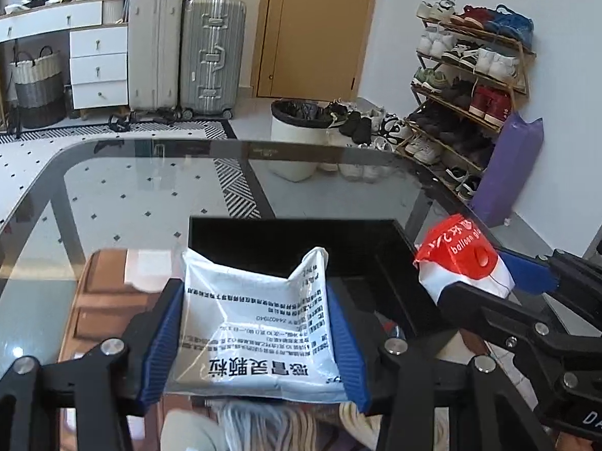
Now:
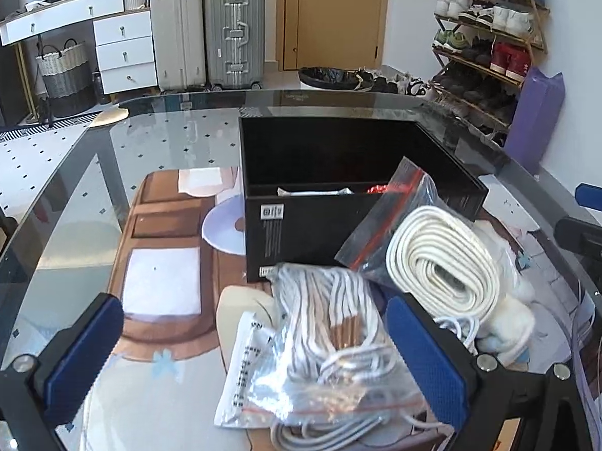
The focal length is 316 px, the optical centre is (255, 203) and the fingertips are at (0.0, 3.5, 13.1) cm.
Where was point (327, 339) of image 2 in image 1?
out of view
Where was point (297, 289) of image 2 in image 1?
[240, 445]
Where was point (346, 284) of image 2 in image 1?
[293, 434]
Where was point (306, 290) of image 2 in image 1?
[249, 447]
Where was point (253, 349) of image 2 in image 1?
out of view
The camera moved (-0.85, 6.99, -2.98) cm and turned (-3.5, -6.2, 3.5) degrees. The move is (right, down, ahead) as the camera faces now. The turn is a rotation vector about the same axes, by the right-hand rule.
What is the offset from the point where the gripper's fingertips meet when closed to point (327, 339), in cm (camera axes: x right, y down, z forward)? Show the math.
Match in image 1: out of view, so can't triangulate
Estimated depth: about 12.8 cm
Right of the camera: about 3.2 cm
Down from the camera: about 6.0 cm
Offset = (right, down, depth) - fingertips = (3.2, 6.0, 12.8) - (0.0, 3.5, 13.1) = (3.2, 2.5, -0.3) cm
Between the fingers? no
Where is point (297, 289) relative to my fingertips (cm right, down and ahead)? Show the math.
Match in image 1: (240, 445)
Lens distortion: too large to triangulate
Estimated depth: about 15.9 cm
Right of the camera: about 2.2 cm
Down from the camera: about 4.5 cm
Offset = (right, down, depth) - fingertips = (2.2, 4.5, 15.9) - (0.0, 3.5, 13.1) = (2.2, 1.0, 2.8) cm
Between the fingers? no
